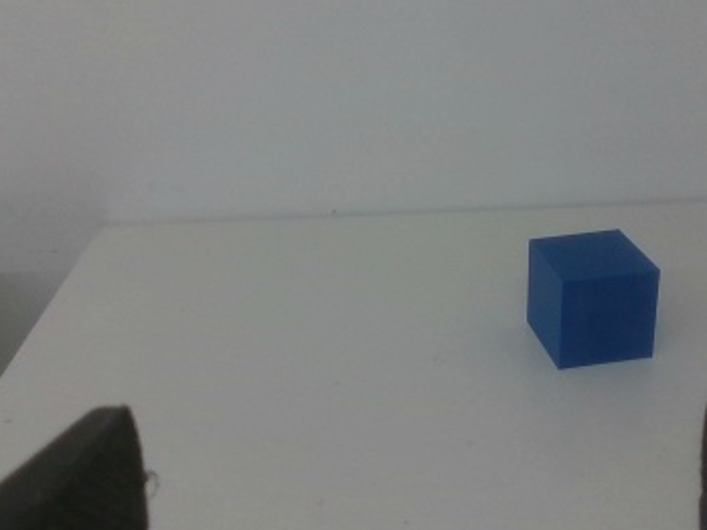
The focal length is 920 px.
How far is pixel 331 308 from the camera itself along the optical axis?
536 millimetres

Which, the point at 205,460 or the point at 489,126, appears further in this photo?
the point at 489,126

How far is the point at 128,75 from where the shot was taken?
2.000 feet

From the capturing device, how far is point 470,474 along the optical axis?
39.9 cm

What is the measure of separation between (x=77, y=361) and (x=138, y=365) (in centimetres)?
3.4

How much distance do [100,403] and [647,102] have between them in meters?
0.394

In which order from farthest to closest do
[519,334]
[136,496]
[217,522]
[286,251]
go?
[286,251]
[519,334]
[217,522]
[136,496]

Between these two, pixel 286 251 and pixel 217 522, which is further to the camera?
pixel 286 251

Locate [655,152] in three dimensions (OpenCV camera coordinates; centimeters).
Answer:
(20.8, -7.8, 62.3)

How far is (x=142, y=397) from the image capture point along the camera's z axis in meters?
0.469

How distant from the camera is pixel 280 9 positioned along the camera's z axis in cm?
58.6

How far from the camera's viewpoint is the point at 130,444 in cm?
11.6

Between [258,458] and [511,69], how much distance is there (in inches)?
12.49

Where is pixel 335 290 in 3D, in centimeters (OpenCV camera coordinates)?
(-1.1, 1.5, 55.6)

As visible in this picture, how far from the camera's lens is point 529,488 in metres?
0.389

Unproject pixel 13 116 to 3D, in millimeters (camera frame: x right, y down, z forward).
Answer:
(-227, -100, 625)

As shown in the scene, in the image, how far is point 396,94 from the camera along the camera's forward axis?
24.00 inches

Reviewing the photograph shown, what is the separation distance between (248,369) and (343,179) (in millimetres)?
198

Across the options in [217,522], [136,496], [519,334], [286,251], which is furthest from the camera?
[286,251]

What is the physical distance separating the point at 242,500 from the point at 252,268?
22.0cm

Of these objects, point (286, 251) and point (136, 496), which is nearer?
point (136, 496)

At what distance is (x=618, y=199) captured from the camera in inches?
25.22

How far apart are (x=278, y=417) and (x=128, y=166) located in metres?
0.268
